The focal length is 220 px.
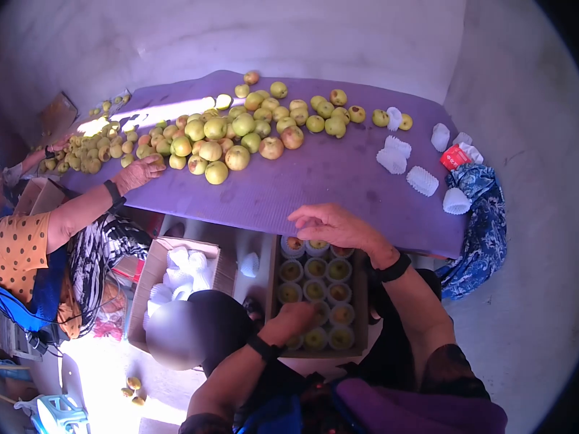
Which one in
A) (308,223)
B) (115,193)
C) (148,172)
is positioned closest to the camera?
(308,223)

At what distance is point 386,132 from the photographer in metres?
0.682

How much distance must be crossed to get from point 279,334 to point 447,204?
20.60 inches

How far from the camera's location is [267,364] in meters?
0.344

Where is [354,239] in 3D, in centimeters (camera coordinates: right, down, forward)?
(10.0, 3.5, 33.0)

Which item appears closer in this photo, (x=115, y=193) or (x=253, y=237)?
(x=115, y=193)

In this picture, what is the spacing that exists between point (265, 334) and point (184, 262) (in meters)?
0.499

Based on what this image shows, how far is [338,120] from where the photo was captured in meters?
0.624

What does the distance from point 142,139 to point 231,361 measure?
794 millimetres

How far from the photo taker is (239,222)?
0.521 m

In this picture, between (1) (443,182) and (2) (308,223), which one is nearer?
(2) (308,223)

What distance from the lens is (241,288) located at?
85.9cm

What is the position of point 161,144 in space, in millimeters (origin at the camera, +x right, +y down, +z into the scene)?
(-425, -248, 630)

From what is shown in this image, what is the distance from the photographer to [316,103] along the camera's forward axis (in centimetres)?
70.1

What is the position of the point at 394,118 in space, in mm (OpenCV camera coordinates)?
(370, -339, 656)

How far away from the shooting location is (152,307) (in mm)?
587

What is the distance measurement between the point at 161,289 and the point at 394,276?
75.4 centimetres

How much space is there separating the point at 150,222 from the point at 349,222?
3.115 ft

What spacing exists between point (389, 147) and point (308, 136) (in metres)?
0.253

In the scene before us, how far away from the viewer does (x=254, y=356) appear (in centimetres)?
33.0

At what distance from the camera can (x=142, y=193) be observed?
58.1 cm

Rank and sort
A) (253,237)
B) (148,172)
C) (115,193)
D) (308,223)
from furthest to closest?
(253,237) → (148,172) → (115,193) → (308,223)
